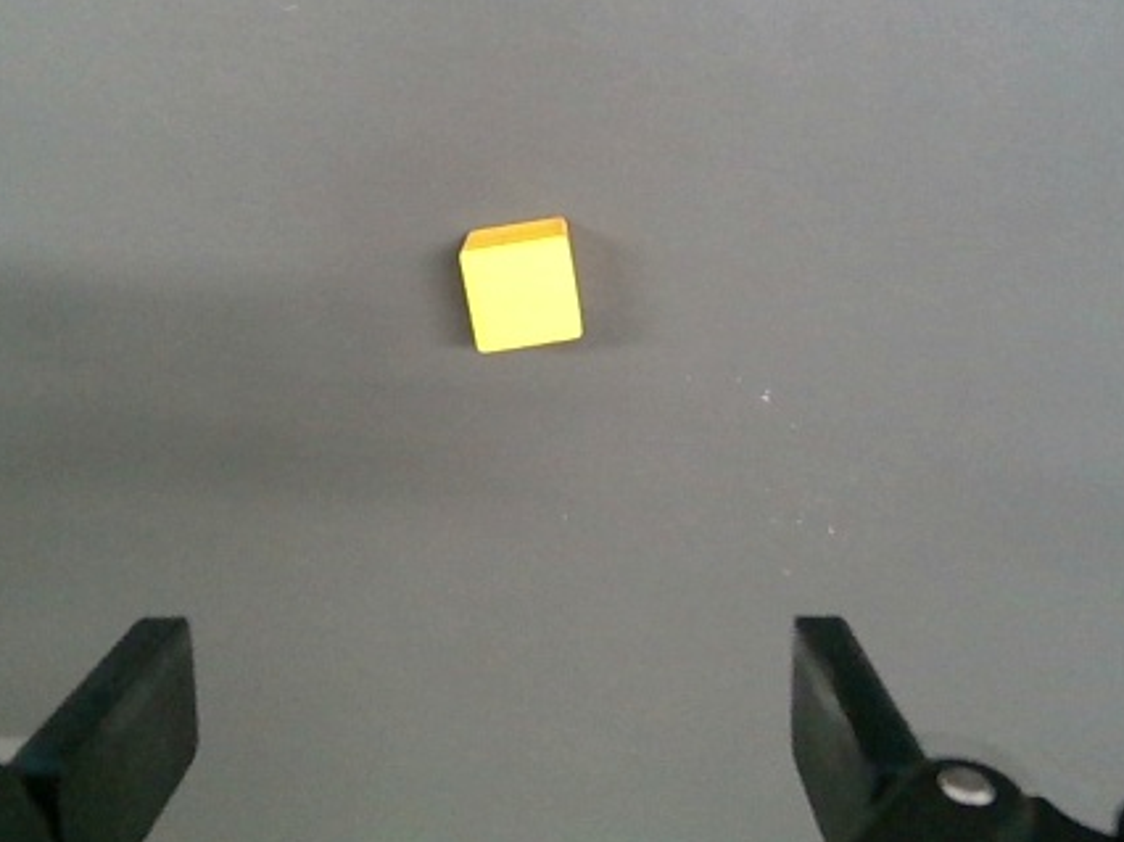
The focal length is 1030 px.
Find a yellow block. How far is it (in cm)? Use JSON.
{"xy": [518, 267], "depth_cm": 47.0}
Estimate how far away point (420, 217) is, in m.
0.516
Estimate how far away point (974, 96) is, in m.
0.501
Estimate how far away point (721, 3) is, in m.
0.491
